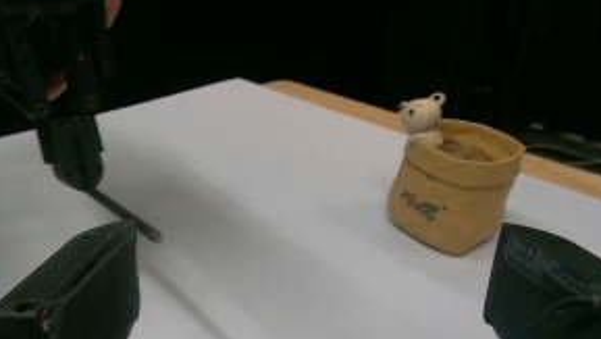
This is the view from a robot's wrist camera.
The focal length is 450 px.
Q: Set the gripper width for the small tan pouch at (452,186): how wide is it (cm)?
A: Around 7.6 cm, I'd say.
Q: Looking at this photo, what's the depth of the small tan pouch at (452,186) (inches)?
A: The camera is 12.0 in from the small tan pouch at (452,186).
